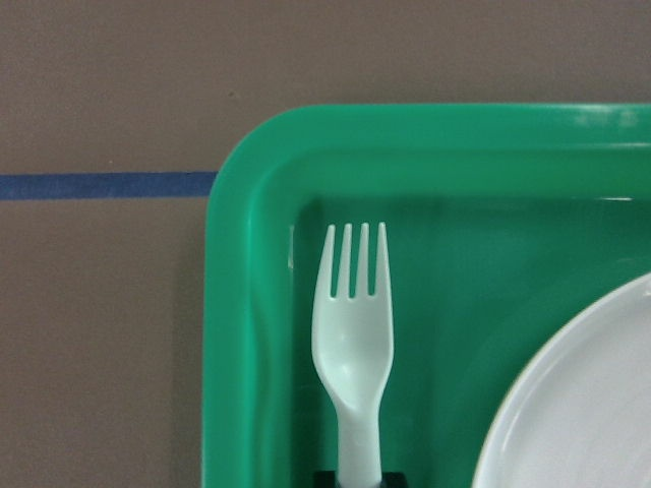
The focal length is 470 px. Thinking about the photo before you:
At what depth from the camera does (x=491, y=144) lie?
0.475 feet

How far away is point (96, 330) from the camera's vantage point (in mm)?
180

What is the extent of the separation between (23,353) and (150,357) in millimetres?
50

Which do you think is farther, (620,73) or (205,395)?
(620,73)

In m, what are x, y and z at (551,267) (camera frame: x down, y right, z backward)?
(0.008, 0.083, -0.173)

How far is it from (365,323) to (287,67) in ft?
0.335

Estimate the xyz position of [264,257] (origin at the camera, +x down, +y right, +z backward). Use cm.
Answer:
(0.4, -2.0, -15.9)

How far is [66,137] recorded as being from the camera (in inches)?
7.22

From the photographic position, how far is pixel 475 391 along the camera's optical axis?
0.172 metres

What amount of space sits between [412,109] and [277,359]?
0.310 ft

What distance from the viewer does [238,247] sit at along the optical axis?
144mm

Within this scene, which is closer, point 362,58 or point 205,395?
point 205,395

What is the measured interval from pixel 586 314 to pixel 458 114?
0.074m

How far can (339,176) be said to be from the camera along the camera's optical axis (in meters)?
0.162

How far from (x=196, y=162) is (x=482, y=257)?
11.3cm

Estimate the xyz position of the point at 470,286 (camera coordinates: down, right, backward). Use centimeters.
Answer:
(1.5, 5.3, -17.3)

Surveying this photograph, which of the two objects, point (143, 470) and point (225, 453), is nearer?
point (225, 453)

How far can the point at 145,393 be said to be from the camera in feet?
0.586

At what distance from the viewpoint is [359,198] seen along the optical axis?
0.571ft

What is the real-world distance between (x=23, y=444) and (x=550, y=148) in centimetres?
21.6

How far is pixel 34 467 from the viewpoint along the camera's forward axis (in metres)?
0.179
